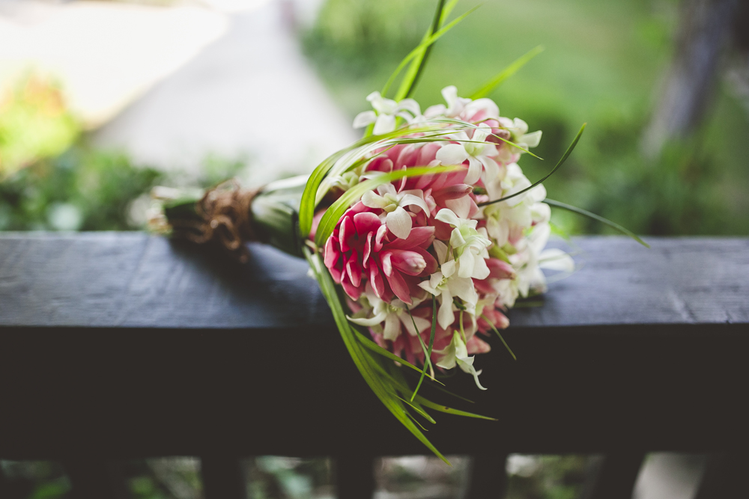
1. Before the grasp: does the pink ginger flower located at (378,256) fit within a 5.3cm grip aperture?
Nope
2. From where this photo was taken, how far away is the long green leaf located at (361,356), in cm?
42.6cm
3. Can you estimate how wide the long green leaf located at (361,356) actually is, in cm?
1.0cm
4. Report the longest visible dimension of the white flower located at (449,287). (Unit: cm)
5.9cm
